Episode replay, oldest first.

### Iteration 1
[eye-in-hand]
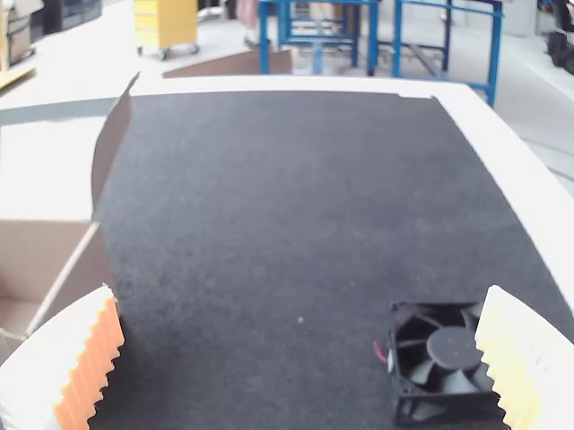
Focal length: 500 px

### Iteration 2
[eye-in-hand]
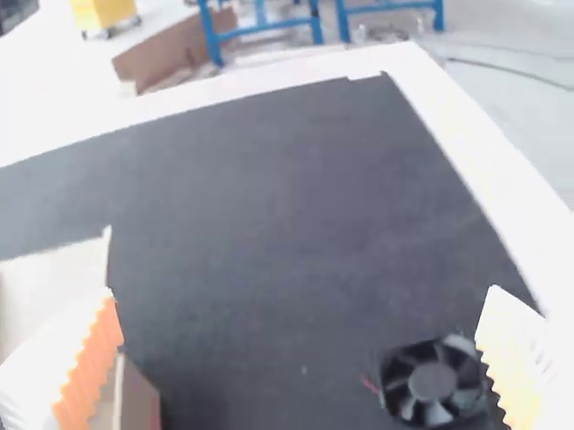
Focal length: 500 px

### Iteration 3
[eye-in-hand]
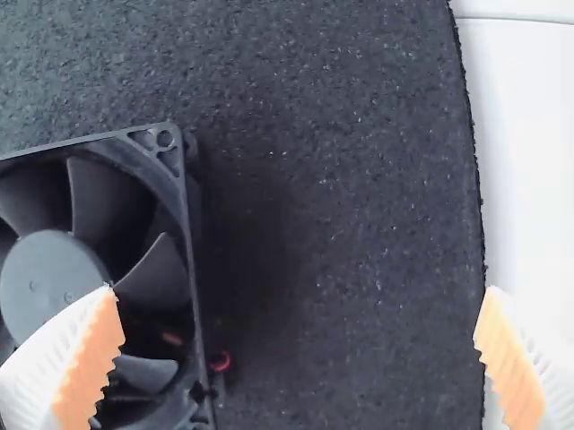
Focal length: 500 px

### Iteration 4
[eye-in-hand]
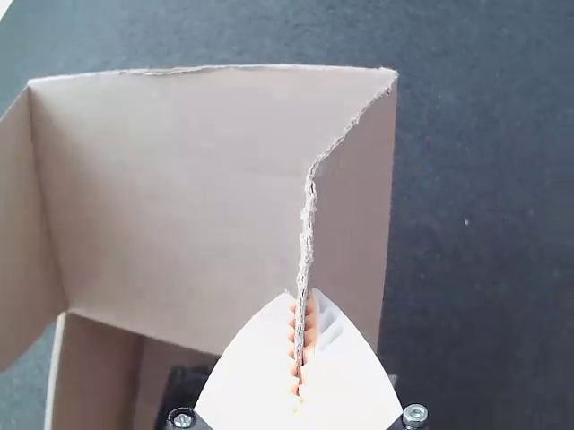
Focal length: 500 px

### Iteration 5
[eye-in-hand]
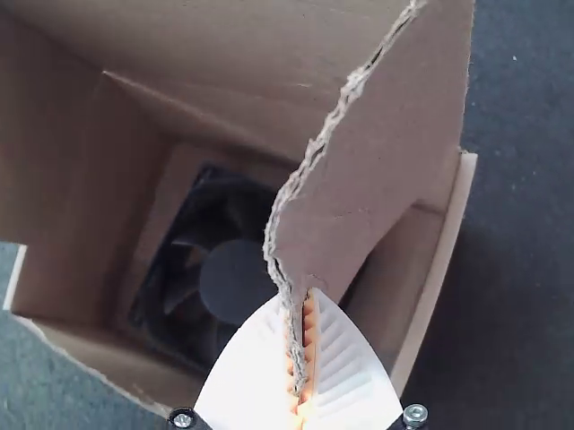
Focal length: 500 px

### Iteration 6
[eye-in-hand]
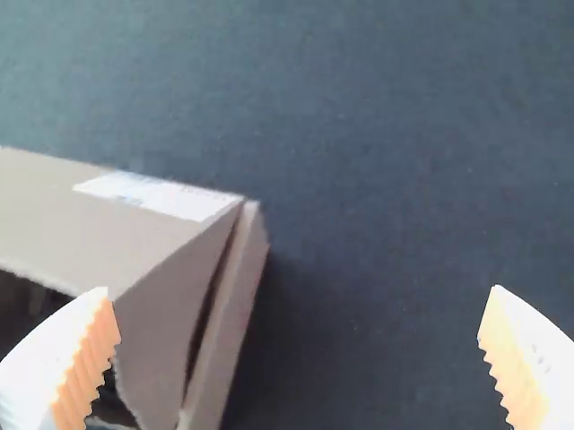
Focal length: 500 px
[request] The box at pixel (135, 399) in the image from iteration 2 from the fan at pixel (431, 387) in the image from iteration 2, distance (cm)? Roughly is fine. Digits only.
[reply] 26
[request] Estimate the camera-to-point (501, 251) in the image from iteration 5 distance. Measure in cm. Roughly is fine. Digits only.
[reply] 24
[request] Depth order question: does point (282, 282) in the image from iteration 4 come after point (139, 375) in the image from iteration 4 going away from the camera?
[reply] No.
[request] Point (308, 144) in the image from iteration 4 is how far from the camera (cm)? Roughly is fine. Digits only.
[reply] 18
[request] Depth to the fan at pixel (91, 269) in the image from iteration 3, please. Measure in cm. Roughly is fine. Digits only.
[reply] 13
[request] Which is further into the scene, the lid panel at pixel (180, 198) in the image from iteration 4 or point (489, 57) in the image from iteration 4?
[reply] point (489, 57) in the image from iteration 4
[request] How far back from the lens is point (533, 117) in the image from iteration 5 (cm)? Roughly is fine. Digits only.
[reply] 24
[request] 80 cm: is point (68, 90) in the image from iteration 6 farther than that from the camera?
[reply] No.
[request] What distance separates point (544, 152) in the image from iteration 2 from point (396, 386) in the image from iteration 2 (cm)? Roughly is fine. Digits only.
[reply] 188
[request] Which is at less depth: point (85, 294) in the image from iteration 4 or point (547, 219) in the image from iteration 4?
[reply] point (85, 294) in the image from iteration 4
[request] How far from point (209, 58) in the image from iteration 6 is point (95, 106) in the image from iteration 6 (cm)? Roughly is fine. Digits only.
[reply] 10
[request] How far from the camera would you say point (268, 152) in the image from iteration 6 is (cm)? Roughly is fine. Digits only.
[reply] 35
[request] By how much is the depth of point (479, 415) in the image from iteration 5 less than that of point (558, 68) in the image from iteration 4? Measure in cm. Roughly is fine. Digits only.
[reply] 8
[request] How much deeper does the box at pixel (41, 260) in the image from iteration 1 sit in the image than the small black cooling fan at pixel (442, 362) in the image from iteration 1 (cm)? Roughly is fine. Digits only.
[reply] 6
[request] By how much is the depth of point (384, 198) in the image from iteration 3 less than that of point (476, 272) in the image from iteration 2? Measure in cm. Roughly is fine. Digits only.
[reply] 35
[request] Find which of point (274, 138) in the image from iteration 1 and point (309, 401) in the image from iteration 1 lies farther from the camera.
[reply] point (274, 138) in the image from iteration 1
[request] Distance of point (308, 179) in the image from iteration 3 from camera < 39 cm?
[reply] Yes.
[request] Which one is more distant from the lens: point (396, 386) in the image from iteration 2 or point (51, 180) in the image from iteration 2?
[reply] point (51, 180) in the image from iteration 2
